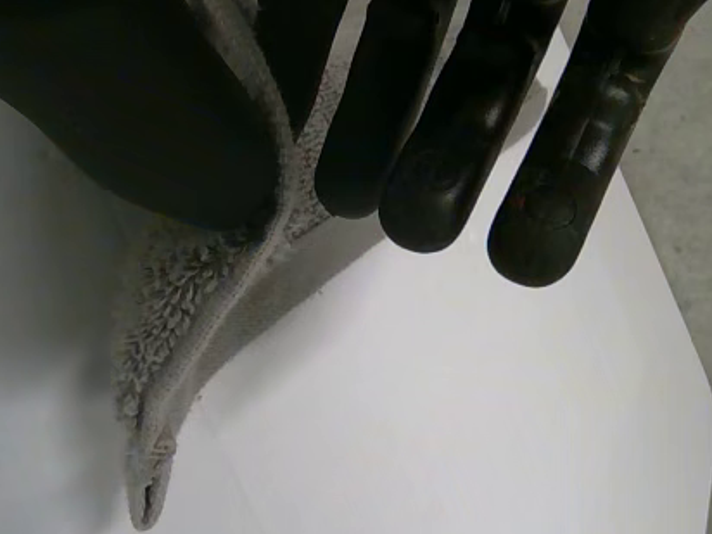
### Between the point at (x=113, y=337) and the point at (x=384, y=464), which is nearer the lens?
the point at (x=113, y=337)

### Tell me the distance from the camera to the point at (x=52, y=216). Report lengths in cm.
14.9 cm

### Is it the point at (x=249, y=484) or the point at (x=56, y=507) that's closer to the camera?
the point at (x=56, y=507)

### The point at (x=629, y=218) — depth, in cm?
58.8 cm

